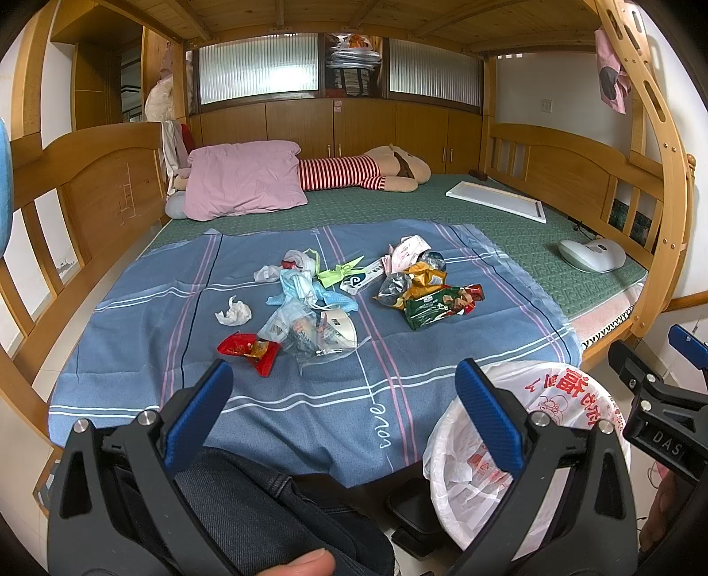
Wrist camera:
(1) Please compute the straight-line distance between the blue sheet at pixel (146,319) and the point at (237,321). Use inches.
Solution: 8.6 inches
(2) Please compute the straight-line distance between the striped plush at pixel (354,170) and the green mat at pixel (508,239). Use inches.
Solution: 30.4 inches
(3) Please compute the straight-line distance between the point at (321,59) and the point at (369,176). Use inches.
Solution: 34.0 inches
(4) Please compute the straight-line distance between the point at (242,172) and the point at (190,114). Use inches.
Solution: 29.0 inches
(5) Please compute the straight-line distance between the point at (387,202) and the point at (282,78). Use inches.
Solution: 40.9 inches
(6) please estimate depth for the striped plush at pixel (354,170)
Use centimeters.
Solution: 121.9 centimeters
